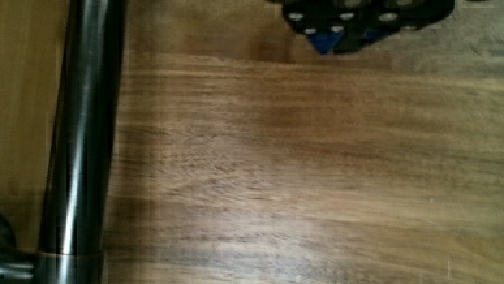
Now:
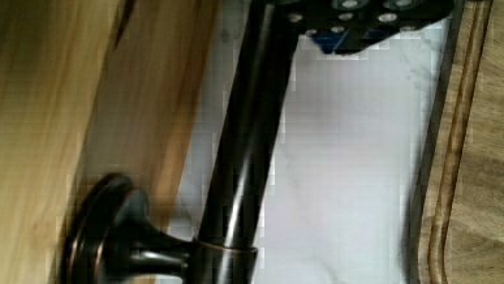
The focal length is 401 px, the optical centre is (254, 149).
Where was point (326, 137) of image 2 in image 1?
out of view
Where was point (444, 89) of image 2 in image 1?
out of view
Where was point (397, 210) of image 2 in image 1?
out of view
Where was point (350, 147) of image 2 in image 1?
out of view
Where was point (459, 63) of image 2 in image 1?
out of view
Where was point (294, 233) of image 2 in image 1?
out of view
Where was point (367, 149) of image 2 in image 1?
out of view
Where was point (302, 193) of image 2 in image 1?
out of view
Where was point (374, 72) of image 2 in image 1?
out of view
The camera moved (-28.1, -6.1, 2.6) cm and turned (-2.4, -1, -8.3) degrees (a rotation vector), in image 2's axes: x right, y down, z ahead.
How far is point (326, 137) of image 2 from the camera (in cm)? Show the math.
In image 1: out of view, so can't triangulate
Depth ≈ 23.3 cm
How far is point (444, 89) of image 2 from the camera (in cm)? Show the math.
In image 1: out of view, so can't triangulate
Depth ≈ 22.2 cm
